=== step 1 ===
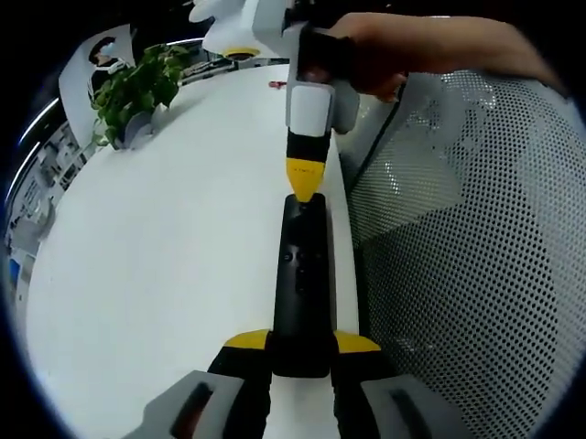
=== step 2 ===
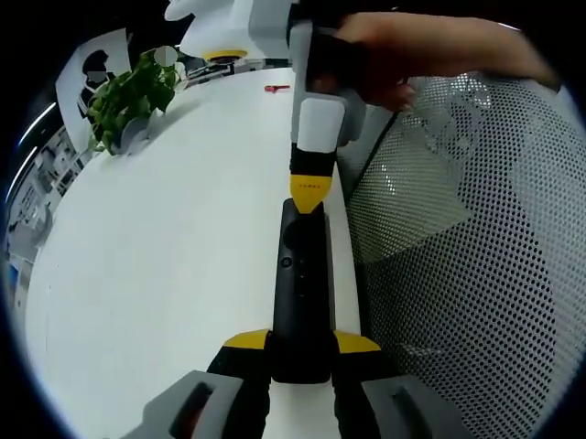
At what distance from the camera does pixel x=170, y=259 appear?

The camera depth at pixel x=170, y=259 is 16.0 centimeters.

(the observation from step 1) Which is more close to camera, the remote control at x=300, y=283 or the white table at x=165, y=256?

In the depth comparison of the remote control at x=300, y=283 and the white table at x=165, y=256, the closer one is the remote control.

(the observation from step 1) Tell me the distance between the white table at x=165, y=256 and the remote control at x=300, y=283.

Straight-line distance, the white table at x=165, y=256 to the remote control at x=300, y=283: 14.5 centimeters.

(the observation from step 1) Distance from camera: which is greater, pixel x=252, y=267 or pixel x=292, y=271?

Out of pixel x=252, y=267 and pixel x=292, y=271, the one further from the camera is pixel x=252, y=267.

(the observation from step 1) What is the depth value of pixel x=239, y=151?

The distance between the camera and pixel x=239, y=151 comes out to 25.3 centimeters.

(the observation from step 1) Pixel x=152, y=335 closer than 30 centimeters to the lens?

Yes

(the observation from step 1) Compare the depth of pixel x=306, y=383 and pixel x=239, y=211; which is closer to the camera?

In the comparison between pixel x=306, y=383 and pixel x=239, y=211, the closer to the camera is pixel x=306, y=383.

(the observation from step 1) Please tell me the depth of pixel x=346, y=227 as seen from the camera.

Measured from the camera, pixel x=346, y=227 is 17.2 centimeters away.

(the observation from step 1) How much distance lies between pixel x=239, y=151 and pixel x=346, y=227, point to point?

From pixel x=239, y=151 to pixel x=346, y=227 it is 19.3 centimeters.

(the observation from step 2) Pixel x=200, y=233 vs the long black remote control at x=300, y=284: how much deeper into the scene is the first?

The extra depth of pixel x=200, y=233 over the long black remote control at x=300, y=284 is 4.8 centimeters.

